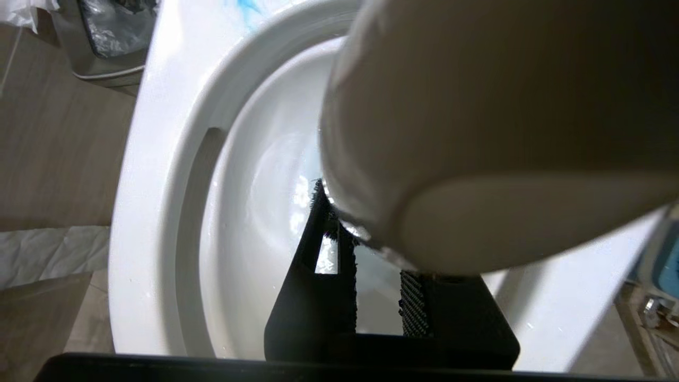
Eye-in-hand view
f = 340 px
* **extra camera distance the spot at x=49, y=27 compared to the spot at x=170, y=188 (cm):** 20.8
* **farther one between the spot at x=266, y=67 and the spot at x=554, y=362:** spot at x=266, y=67
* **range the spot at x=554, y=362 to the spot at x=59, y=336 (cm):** 91.4
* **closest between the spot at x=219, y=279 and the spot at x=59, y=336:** spot at x=219, y=279
